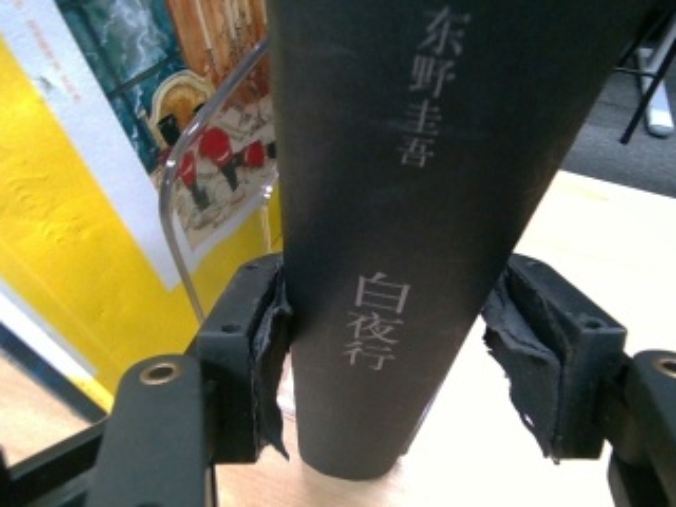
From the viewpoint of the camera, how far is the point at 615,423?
0.227ft

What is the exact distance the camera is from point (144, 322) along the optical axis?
0.171 m

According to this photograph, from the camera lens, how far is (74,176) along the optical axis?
130 mm

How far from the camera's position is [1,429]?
190mm

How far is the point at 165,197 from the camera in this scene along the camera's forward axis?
155mm

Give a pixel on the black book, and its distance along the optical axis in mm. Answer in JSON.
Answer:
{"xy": [412, 212], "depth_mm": 63}

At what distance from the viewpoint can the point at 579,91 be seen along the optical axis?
5.1 cm

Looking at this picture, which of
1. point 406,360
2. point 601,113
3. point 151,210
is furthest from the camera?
point 601,113

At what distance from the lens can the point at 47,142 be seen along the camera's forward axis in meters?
0.121

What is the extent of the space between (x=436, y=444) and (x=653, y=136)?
1.594 meters

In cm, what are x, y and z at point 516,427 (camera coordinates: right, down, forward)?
(7.7, 7.5, 19.5)

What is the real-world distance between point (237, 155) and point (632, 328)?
20.8 cm

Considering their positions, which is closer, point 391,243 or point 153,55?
point 391,243

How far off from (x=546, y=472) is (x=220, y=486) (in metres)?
0.130

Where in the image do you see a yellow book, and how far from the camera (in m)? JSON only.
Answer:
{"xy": [20, 212], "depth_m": 0.123}

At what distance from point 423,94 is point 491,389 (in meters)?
0.183

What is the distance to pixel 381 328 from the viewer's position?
0.082 metres

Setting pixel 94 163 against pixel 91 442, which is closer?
pixel 91 442

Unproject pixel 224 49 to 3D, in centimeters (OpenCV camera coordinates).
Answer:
(-3.6, -6.6, 14.9)
